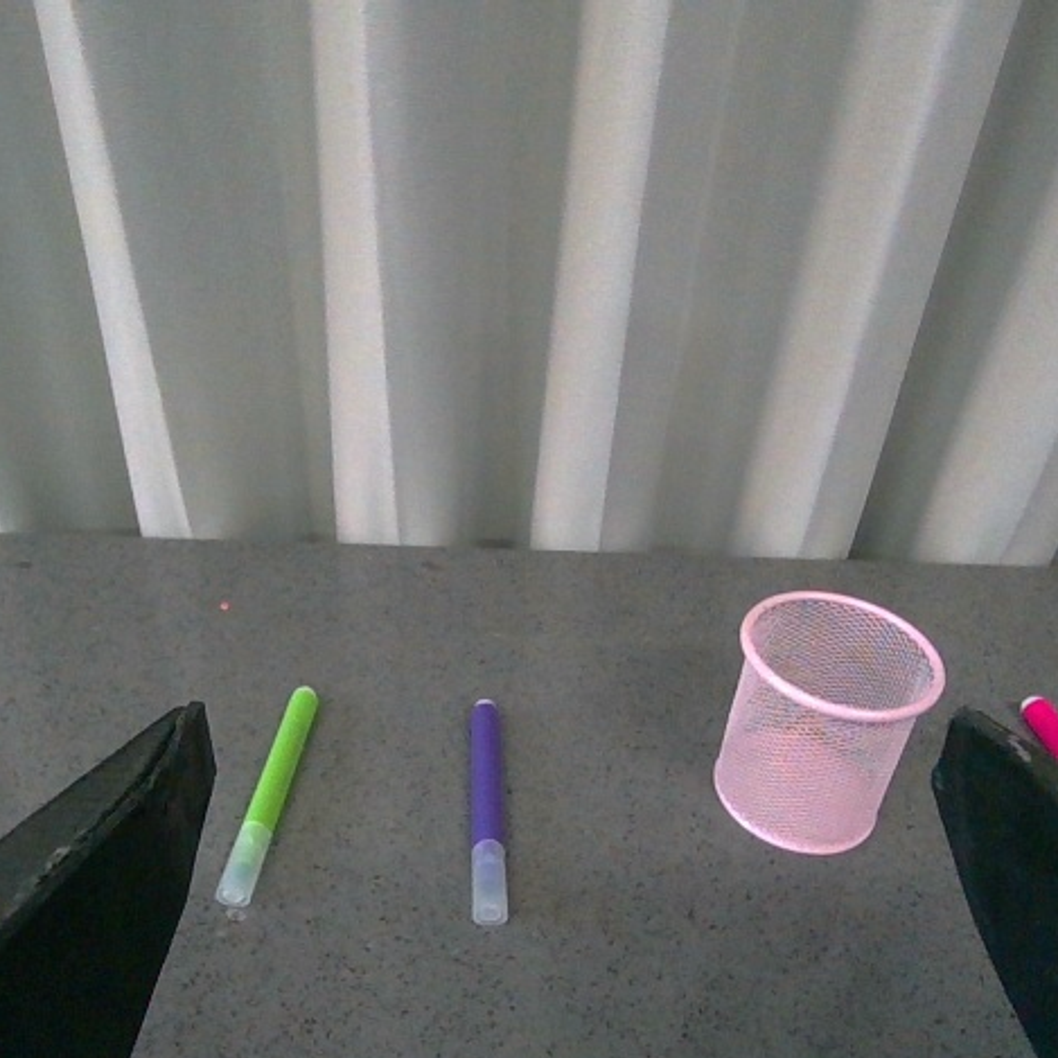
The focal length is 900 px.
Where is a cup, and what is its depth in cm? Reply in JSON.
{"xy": [838, 675], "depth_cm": 46.2}
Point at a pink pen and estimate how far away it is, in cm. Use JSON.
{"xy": [1038, 711], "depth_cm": 52.0}
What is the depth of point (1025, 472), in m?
0.634
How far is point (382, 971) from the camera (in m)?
0.371
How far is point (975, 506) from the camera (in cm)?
66.3
